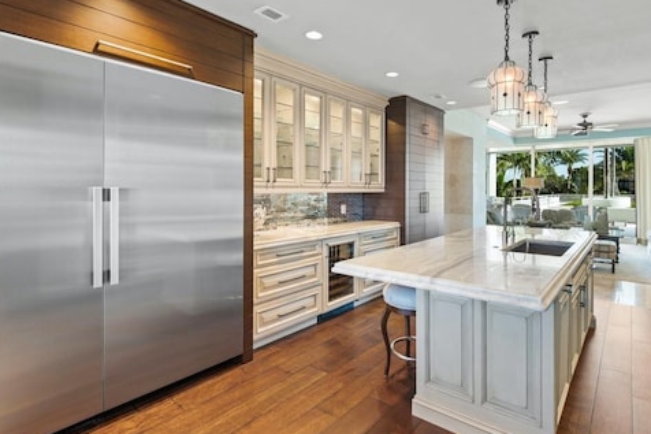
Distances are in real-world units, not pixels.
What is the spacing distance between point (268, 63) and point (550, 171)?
346 inches

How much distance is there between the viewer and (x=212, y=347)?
2.70 meters

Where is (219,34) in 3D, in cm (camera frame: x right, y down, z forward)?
(-73, -128, 262)

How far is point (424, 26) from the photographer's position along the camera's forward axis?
8.43 feet

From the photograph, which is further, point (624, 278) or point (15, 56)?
point (624, 278)

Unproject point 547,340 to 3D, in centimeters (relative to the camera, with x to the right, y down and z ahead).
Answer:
(103, 56, 164)

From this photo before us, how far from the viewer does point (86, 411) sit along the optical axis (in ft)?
7.17

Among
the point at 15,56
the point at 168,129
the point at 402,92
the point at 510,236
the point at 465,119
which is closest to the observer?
the point at 15,56

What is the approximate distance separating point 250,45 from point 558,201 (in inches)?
358

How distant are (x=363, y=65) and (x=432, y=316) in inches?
97.2

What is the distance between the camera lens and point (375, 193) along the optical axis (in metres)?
4.86

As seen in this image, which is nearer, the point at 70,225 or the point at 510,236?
the point at 70,225

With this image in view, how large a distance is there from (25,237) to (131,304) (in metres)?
0.63

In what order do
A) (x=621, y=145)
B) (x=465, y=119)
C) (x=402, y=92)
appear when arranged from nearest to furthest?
(x=402, y=92) → (x=465, y=119) → (x=621, y=145)

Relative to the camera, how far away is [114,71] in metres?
2.13

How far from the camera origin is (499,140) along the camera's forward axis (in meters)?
8.78

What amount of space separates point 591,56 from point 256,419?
3791 mm

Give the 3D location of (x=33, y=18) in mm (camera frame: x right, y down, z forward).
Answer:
(-1405, -971, 1904)

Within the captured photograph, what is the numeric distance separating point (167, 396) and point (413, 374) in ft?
5.28

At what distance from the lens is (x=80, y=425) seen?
2240mm

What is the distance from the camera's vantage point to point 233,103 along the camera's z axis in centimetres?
268

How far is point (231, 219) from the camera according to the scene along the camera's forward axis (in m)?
2.71

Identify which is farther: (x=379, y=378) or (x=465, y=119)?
(x=465, y=119)
